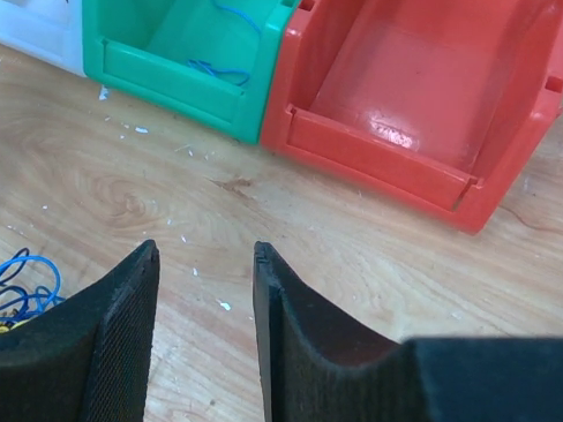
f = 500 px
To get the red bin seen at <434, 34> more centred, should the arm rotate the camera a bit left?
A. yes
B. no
B

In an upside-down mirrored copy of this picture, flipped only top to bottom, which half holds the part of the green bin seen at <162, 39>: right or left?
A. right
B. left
B

